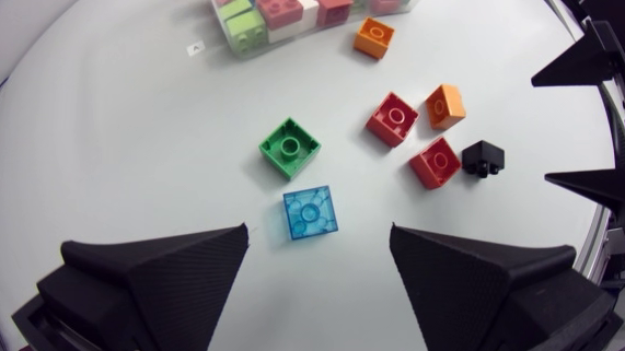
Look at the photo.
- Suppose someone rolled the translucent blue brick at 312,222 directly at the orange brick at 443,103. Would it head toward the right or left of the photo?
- right
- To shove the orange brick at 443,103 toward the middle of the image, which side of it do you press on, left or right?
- right
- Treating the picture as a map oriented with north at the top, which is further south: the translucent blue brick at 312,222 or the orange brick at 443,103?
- the translucent blue brick
